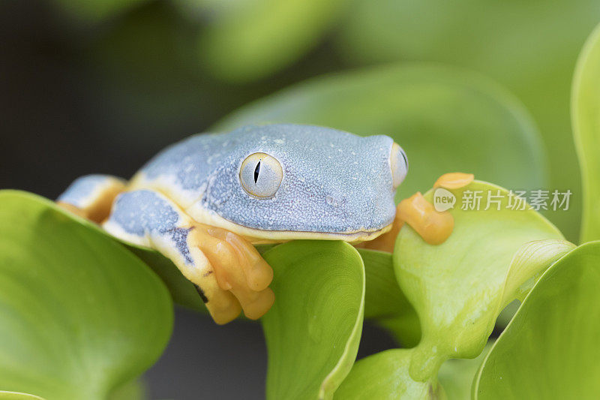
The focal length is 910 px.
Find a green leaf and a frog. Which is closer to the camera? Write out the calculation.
Green leaf: at (418, 121), depth ≈ 15.4 cm
Frog: at (248, 202), depth ≈ 12.0 cm
Compare the depths: 12.0 < 15.4
Closer to the camera: frog
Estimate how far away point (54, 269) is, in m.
0.12
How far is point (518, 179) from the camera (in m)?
0.15
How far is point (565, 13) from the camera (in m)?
0.20
